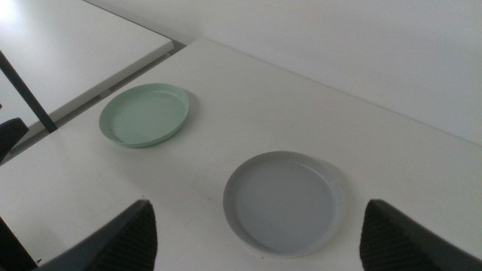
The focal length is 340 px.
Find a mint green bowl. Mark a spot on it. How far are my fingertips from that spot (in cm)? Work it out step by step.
Where the fingertips would meet: pixel (257, 229), depth ≈ 11.9 cm
Mint green bowl: pixel (144, 115), depth ≈ 71.6 cm
Forward = object depth - fingertip depth = 71.6 - 11.9 = 59.7 cm
Right of the fingertips ≈ -19.9 cm
Down from the fingertips ≈ -7.8 cm
Straight-line distance = √(forward² + right² + down²) = √(59.7² + (-19.9)² + (-7.8)²) = 63.4 cm
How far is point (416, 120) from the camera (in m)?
0.63
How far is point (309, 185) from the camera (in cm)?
55.3
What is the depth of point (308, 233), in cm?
49.6
